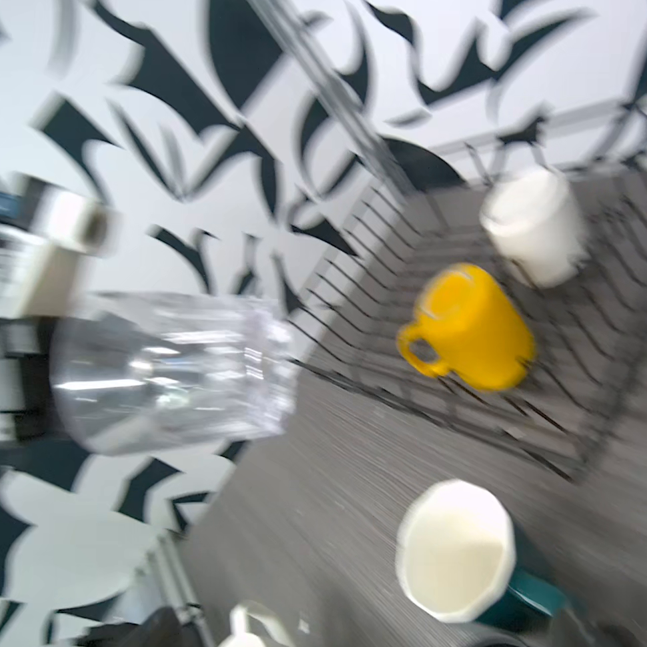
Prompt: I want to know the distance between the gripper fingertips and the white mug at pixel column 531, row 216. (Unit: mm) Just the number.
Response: 408

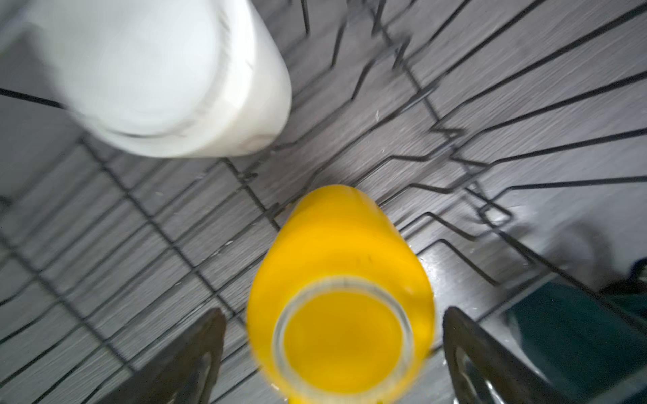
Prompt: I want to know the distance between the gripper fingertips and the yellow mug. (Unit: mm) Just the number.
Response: 27

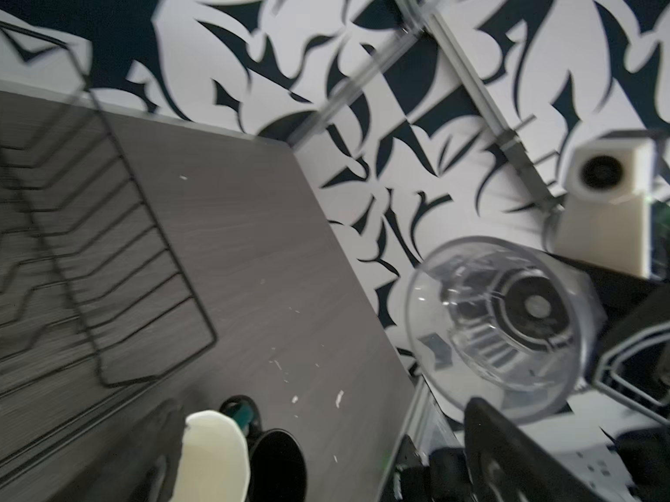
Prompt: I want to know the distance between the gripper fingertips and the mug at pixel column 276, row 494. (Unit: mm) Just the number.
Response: 293

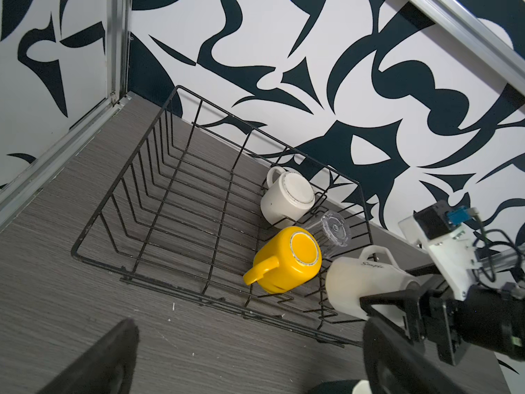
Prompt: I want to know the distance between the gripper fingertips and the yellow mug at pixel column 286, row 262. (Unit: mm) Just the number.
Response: 241

